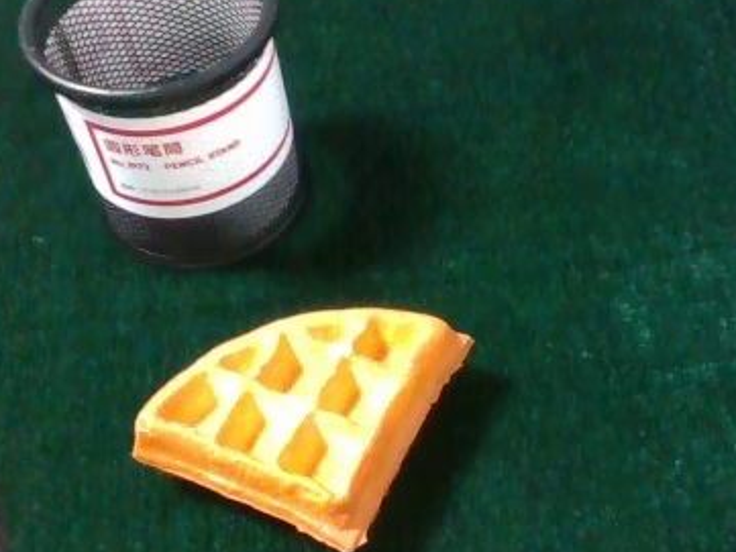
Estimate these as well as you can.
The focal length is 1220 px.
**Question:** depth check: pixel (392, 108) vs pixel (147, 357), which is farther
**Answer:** pixel (392, 108)

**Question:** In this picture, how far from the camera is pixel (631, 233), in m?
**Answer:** 0.477

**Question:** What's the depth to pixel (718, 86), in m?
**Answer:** 0.524

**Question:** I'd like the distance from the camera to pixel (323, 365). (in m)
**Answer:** 0.410

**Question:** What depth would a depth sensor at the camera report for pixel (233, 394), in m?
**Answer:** 0.405

